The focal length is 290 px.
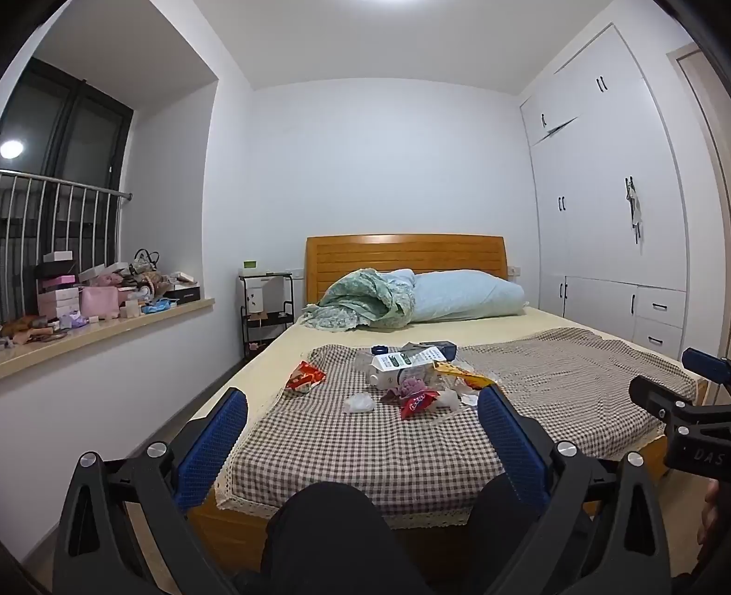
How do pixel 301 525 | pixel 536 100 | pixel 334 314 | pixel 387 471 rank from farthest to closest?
pixel 536 100 > pixel 334 314 > pixel 387 471 > pixel 301 525

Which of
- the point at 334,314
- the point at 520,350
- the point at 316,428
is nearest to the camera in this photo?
the point at 316,428

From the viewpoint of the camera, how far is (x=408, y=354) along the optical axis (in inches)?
30.89

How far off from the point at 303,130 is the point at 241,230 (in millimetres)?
1083

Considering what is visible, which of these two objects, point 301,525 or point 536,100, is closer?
point 301,525

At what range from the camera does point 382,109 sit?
2.282 m

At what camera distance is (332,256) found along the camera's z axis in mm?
2326

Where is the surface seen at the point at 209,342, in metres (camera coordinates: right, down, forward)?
(-1.028, 0.287, 1.679)

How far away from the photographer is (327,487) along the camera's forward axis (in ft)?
1.113

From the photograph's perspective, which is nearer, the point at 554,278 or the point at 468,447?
the point at 468,447

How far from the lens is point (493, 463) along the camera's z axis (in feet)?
1.342

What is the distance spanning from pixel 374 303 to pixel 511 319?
886mm

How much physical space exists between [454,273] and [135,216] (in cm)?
238.3

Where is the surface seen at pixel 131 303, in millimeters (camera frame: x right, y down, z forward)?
(-1070, 15, 995)

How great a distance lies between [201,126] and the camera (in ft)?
4.979

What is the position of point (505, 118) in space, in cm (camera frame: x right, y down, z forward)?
(145.3, -187.1, 229.5)

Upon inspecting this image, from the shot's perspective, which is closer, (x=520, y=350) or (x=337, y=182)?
(x=520, y=350)

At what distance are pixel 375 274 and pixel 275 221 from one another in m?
1.255

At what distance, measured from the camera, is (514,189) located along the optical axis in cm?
237.2

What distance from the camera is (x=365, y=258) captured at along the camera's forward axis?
7.640ft

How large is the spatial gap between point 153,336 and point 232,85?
6.792ft

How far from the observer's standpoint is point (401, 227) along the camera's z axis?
2390 mm

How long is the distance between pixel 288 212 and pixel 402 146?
1174mm
